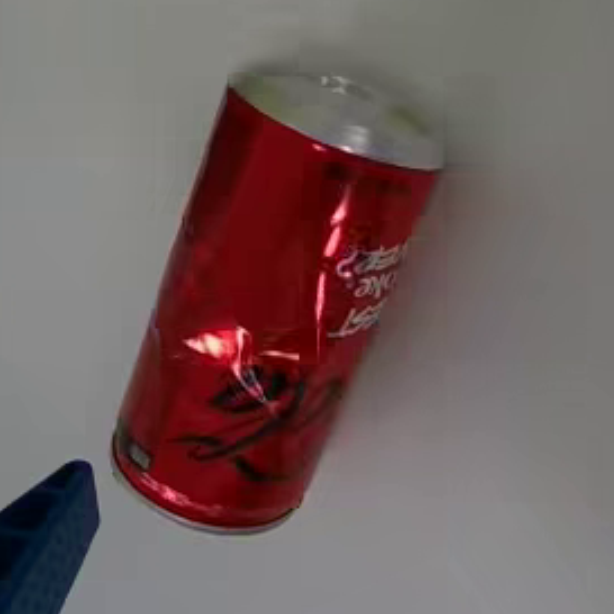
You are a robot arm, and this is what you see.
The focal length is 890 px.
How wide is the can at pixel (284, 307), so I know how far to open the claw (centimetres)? Approximately 4.9 cm.
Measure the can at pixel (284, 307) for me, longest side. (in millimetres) Approximately 116 mm.
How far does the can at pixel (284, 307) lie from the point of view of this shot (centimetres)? Approximately 19.0 cm.
